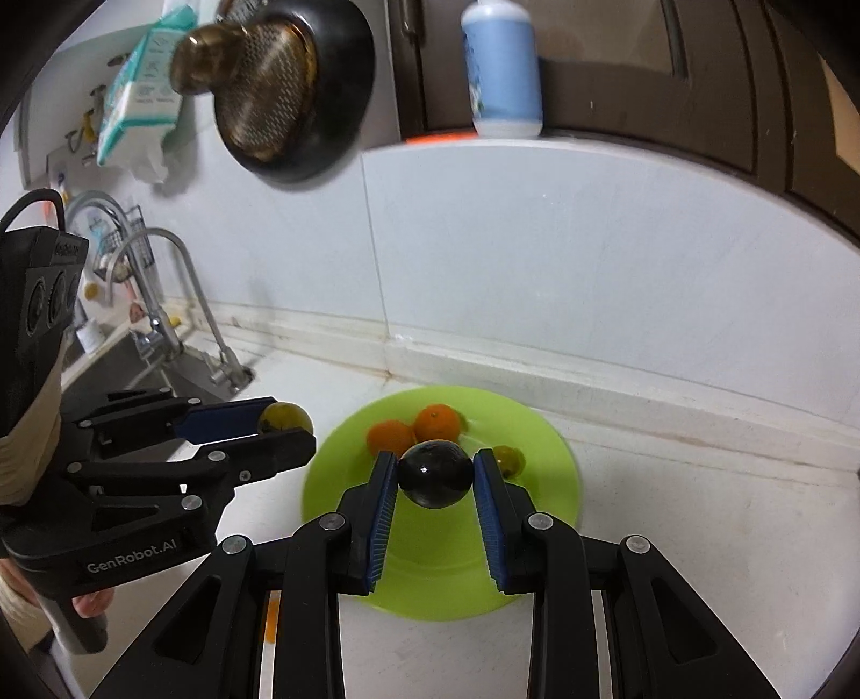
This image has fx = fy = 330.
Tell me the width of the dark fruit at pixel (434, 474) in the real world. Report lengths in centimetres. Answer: 2.6
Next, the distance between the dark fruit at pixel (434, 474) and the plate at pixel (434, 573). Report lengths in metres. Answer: 0.134
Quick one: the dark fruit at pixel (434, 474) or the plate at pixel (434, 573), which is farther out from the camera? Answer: plate
